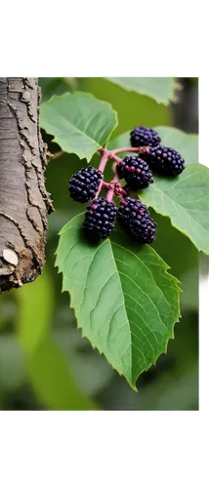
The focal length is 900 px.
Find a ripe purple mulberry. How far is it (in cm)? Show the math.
Pixel: (137, 221)
Edges: (123, 199), (150, 242)
Size in the image = √((150 - 123)² + (242 - 199)²) = 51 px
True size ≈ 2.4 cm
Depth = focal length · true size / size in the image = 900 · 2.4 / 51 = 42.4 cm
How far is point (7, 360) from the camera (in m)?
0.496
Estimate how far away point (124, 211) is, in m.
0.418
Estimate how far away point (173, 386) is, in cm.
49.7
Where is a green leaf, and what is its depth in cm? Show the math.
Pixel: (118, 298)
Edges: (73, 220), (155, 360)
Size in the image = √((155 - 73)² + (360 - 220)²) = 162 px
True size ≈ 7.8 cm
Depth = focal length · true size / size in the image = 900 · 7.8 / 162 = 43.3 cm
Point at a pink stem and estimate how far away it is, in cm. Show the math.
Pixel: (102, 169)
Edges: (97, 197), (104, 149)
Size in the image = √((104 - 97)² + (197 - 149)²) = 49 px
True size ≈ 2.4 cm
Depth = focal length · true size / size in the image = 900 · 2.4 / 49 = 44.1 cm
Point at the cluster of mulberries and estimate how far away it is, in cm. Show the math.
Pixel: (134, 182)
Edges: (87, 235), (162, 145)
Size in the image = √((162 - 87)² + (235 - 145)²) = 117 px
True size ≈ 5.5 cm
Depth = focal length · true size / size in the image = 900 · 5.5 / 117 = 42.3 cm
